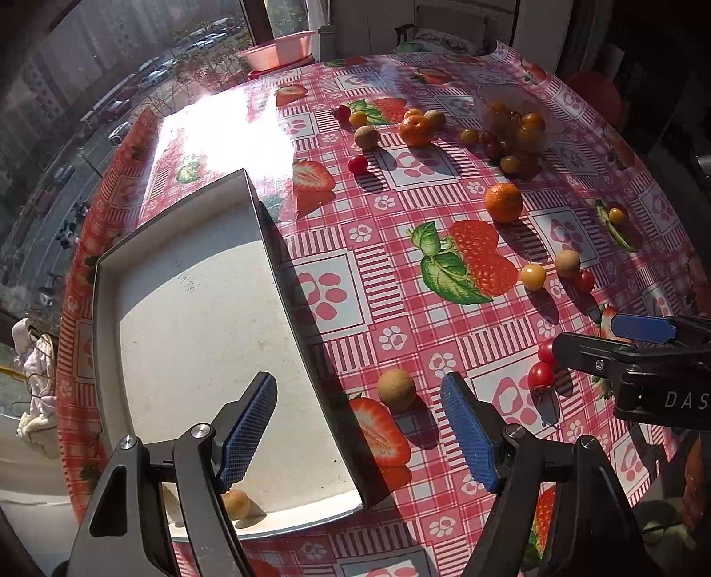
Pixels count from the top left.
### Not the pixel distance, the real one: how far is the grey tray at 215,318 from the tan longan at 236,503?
About 14.9 centimeters.

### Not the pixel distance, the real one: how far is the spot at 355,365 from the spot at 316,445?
About 6.5 centimeters.

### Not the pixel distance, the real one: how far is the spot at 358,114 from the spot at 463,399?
About 32.1 centimeters.

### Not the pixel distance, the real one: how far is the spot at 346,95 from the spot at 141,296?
About 38.4 centimeters.

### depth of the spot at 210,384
About 18.8 centimeters.

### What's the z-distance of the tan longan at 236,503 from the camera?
About 14.3 centimeters.

